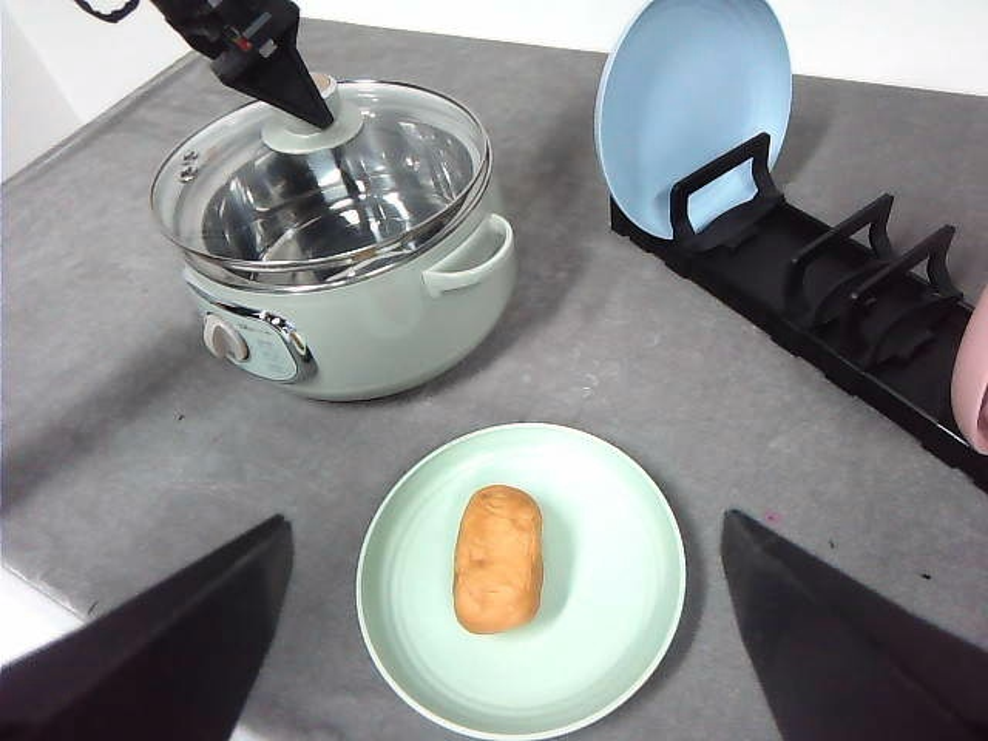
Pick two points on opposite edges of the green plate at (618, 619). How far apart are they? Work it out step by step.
Physical size ≈ 19.9 cm
Opposite edges: (357, 581), (686, 581)
Size in pixels = 686 - 357 = 329 px
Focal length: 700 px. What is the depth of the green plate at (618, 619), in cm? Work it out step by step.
Distance = focal length · physical size / size in pixels = 700 · 19.9 / 329 = 42.3 cm
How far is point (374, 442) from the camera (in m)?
0.528
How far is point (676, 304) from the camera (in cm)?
57.6
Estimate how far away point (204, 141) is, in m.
0.526
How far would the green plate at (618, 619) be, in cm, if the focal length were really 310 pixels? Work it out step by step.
Distance = focal length · physical size / size in pixels = 310 · 19.9 / 329 = 18.8 cm
